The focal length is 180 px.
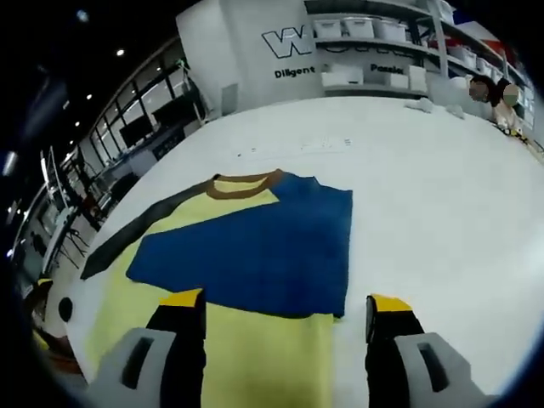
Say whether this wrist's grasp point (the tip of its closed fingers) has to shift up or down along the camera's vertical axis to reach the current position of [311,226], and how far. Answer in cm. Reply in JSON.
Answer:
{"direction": "up", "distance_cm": 4.2}

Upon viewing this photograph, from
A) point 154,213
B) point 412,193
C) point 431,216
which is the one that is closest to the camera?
point 431,216

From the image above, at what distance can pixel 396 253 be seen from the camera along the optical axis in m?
0.14

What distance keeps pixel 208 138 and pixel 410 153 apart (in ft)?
2.10

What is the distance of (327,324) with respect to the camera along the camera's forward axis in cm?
11.5

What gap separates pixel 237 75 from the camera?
5.593ft

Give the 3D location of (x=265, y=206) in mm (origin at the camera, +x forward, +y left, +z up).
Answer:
(221, 20, 8)

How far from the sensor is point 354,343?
0.10 meters

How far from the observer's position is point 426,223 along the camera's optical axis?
0.503 feet

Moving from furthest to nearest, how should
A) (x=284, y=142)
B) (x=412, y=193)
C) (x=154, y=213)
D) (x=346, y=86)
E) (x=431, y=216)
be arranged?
(x=346, y=86) > (x=284, y=142) > (x=154, y=213) > (x=412, y=193) > (x=431, y=216)

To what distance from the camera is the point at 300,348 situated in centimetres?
10.6

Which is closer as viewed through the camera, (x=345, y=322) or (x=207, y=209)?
(x=345, y=322)

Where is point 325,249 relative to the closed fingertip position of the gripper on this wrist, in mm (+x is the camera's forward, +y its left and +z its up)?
(27, -28, 23)

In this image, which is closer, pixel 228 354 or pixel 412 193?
pixel 228 354

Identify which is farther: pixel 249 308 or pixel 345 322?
pixel 249 308

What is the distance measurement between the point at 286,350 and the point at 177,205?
284mm

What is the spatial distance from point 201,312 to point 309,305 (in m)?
0.08

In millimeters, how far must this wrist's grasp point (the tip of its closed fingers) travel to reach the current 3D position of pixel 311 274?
19

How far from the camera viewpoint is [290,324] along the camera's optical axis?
0.398 ft

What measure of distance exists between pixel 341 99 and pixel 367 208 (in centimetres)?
71.5

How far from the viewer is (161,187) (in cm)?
38.4

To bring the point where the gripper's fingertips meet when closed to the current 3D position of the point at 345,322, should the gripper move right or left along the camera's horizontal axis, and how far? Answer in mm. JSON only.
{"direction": "right", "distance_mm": 37}

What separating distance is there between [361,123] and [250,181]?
333 millimetres

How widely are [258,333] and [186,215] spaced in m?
0.21

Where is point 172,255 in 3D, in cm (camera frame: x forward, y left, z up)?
(19.5, 14.0, -5.4)

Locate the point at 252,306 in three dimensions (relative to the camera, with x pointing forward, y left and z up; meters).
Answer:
(0.136, 0.025, -0.079)

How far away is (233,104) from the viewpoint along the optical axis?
170.0cm
